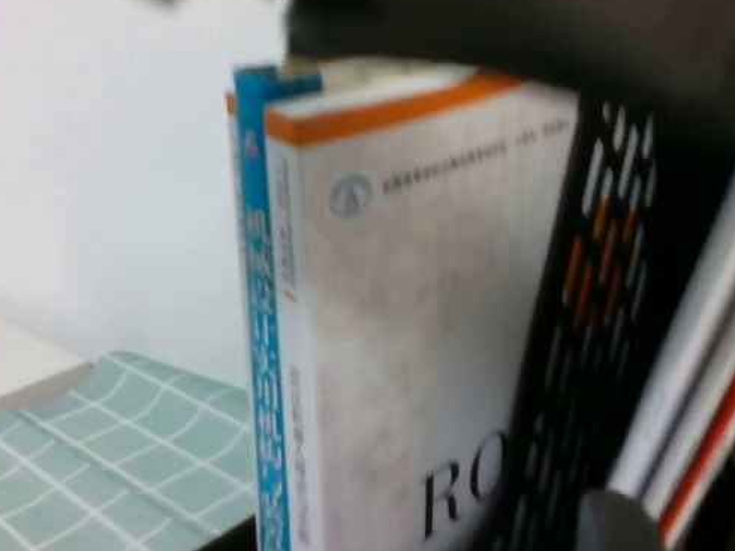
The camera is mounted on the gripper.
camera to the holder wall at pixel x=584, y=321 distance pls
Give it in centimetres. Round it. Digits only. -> 38
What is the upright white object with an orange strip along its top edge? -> It is a book with a mostly white cover.
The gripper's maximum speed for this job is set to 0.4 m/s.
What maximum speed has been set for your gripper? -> My gripper's maximum speed is set to 0.4 m/s.
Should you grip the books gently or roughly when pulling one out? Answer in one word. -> Gently
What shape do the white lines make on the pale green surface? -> A grid of squares
